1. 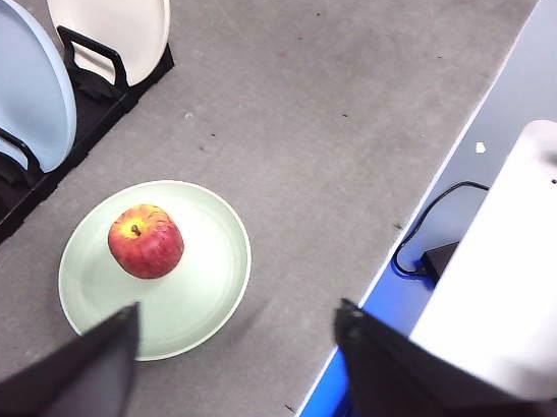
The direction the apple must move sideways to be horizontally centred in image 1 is right.
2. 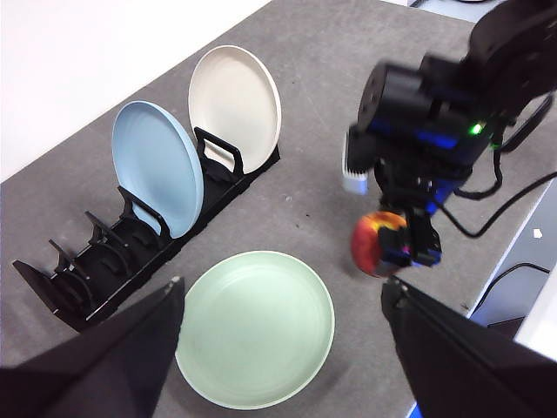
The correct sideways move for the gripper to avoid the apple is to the left.
